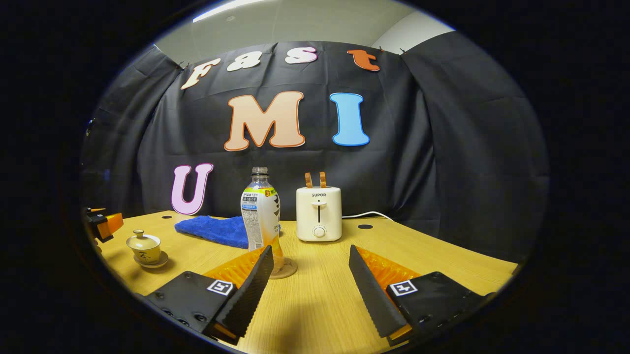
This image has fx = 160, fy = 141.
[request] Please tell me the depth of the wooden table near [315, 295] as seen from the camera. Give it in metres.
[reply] 0.19
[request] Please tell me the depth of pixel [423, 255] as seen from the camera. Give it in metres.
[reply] 0.27
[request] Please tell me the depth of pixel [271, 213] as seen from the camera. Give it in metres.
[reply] 0.23
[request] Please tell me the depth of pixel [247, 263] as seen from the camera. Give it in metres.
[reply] 0.10
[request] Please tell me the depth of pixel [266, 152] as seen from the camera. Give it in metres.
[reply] 0.67
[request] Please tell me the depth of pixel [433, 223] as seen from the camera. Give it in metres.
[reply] 0.70
